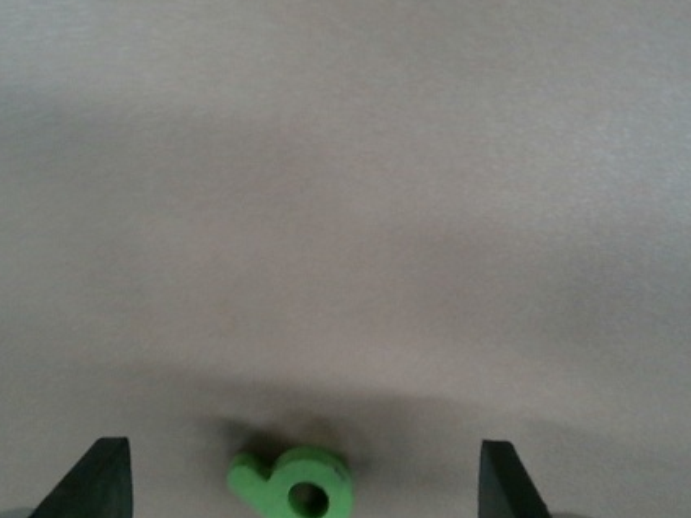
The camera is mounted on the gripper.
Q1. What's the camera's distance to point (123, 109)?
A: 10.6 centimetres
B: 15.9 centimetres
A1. B

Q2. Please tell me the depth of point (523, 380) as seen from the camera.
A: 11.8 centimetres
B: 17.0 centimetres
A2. B

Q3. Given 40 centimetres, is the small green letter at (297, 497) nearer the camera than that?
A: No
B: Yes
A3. B

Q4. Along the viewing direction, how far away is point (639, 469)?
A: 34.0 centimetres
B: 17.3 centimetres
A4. B

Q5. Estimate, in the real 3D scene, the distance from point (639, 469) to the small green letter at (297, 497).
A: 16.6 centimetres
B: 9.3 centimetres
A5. B

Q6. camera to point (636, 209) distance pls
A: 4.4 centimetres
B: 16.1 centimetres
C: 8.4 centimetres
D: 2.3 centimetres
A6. B

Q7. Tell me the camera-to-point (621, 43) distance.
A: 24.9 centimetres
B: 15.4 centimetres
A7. B

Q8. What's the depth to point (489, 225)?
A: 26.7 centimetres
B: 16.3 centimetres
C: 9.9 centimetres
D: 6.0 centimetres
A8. B

